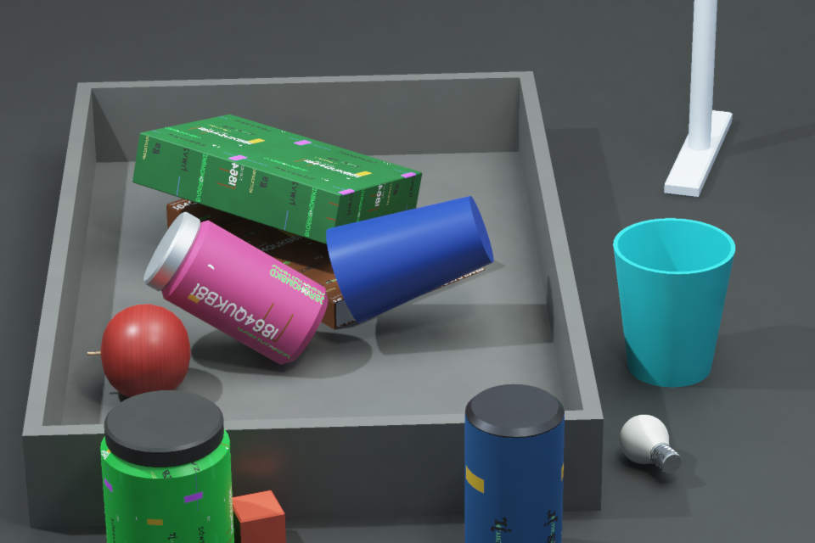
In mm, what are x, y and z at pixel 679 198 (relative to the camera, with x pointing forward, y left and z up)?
(2394, -234, 62)

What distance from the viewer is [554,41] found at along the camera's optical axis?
2.704 metres

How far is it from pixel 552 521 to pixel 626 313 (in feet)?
0.919

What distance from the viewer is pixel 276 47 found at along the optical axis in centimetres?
269.5

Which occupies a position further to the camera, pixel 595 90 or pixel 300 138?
pixel 595 90

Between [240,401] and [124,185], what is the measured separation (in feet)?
1.289

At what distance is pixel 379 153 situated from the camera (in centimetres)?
247.0

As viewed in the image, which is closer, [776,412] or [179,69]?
[776,412]

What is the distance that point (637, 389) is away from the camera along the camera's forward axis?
82.90 inches

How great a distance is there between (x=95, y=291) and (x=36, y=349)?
23.6cm

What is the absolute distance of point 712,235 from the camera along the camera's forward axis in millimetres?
2115

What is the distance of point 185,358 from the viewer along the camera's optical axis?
6.792ft

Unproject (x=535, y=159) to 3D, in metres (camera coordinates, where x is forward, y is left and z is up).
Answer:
(2.294, -0.105, 0.092)

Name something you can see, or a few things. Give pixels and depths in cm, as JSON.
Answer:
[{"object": "bulb", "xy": [649, 443], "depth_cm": 198.7}]

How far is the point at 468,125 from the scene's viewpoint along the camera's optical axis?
2.460 metres

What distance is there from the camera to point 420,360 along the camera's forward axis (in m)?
2.143

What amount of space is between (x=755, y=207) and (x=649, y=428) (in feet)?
1.440

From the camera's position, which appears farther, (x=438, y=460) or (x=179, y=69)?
(x=179, y=69)
